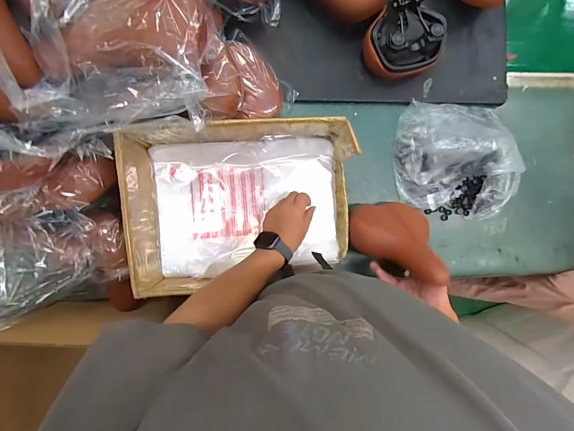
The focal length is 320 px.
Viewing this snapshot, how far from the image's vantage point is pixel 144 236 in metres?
0.598

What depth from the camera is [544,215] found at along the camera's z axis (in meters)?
0.823

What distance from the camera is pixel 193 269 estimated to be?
0.692 metres

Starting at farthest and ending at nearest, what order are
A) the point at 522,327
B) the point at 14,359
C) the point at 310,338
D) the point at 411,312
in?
the point at 522,327 → the point at 14,359 → the point at 411,312 → the point at 310,338

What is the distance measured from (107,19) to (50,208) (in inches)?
12.08

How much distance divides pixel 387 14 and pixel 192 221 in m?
0.637

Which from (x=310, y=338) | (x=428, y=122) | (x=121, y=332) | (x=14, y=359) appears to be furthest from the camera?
(x=428, y=122)

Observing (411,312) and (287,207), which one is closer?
(411,312)

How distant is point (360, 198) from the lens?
2.601 feet

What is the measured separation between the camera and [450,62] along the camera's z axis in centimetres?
80.8

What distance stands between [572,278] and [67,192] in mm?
1168

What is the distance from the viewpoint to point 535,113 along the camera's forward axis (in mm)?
824

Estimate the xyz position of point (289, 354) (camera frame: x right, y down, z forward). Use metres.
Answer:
(0.002, 0.100, 0.226)

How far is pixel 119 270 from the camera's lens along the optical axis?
0.613m

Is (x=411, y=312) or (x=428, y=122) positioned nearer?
(x=411, y=312)

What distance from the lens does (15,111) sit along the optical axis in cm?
44.4

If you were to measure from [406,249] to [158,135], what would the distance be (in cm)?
52.5

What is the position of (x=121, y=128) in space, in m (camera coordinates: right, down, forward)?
(-0.276, -0.145, 0.527)

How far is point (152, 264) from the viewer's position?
0.626m

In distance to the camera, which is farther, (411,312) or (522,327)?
(522,327)

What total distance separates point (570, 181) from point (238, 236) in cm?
88.5

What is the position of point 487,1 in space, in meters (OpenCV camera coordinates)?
(0.476, -0.508, 0.747)

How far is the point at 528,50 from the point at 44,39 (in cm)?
142.9
